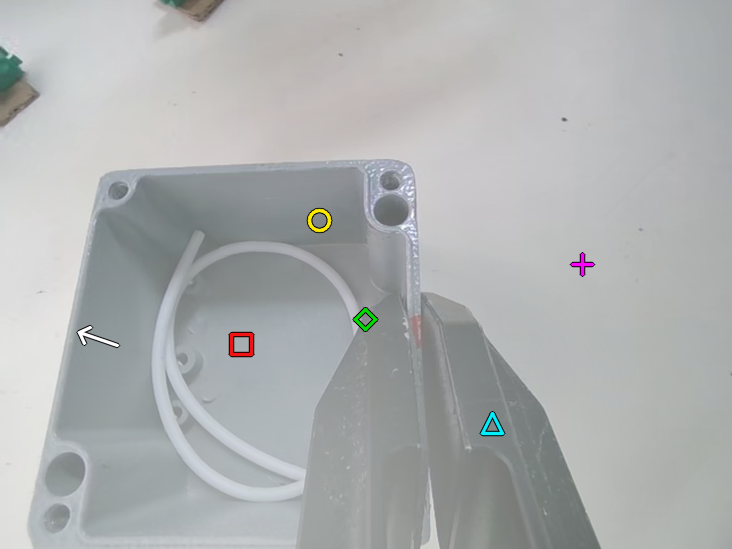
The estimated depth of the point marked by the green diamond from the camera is 0.084 metres.
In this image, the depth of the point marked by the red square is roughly 0.124 metres.
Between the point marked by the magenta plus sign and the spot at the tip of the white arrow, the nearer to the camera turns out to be the spot at the tip of the white arrow.
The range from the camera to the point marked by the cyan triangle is 0.061 metres.
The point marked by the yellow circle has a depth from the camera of 0.119 metres.
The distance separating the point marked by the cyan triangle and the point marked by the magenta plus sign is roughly 0.087 metres.
